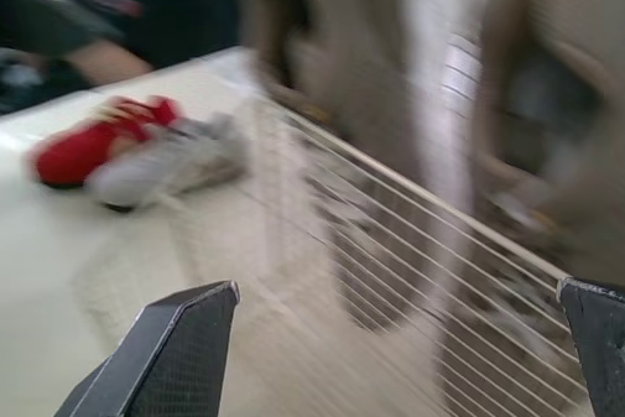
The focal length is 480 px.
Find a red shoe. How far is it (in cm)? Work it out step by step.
Pixel: (64, 160)
Opposite edges: (38, 178), (169, 99)
Size in the image = sqrt((169 - 38)**2 + (178 - 99)**2) = 153 px
Real size ~ 15.9 cm
Depth = focal length * real size / size in the image = 480 * 15.9 / 153 = 49.9 cm
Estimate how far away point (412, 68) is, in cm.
23.7
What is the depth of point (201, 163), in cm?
49.8
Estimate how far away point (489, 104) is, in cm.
17.6
